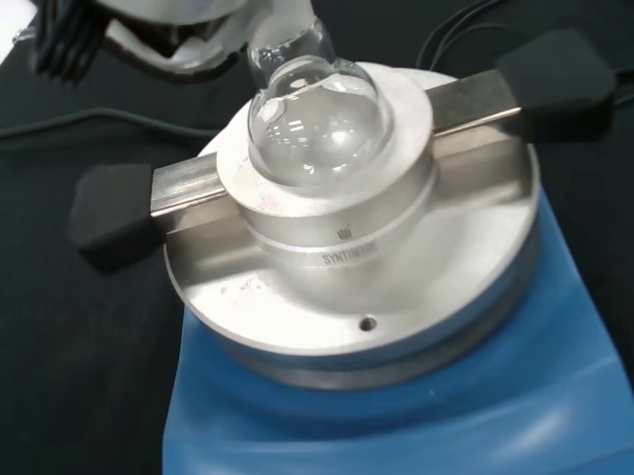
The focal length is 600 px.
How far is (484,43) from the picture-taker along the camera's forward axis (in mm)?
451

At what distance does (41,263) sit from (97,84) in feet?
0.645

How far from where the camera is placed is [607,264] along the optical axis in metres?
0.311

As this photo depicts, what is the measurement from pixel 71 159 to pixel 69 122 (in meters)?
0.046

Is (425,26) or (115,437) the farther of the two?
(425,26)

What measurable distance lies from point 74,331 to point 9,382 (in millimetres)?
44

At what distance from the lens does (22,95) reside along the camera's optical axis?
0.542m

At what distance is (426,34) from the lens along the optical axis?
0.473m

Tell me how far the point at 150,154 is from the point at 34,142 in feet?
0.369

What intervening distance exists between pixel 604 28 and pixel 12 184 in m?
0.448

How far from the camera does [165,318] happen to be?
1.155ft

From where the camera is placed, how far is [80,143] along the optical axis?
1.568 feet

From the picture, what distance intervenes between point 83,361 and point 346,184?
20.4 cm

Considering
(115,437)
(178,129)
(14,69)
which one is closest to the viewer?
(115,437)

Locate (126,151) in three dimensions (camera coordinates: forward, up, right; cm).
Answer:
(45.9, 6.6, -14.6)

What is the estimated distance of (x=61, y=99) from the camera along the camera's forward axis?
52.6cm

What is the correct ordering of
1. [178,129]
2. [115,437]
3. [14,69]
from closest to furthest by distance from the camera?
[115,437]
[178,129]
[14,69]

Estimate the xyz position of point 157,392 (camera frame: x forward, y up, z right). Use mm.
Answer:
(322, -82, -86)

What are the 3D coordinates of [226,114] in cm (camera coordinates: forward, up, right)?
(46.5, 9.6, -7.2)

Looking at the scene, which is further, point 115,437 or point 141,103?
point 141,103

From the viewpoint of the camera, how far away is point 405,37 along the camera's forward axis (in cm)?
47.6

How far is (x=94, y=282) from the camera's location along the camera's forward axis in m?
0.382

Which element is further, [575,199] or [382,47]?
[382,47]
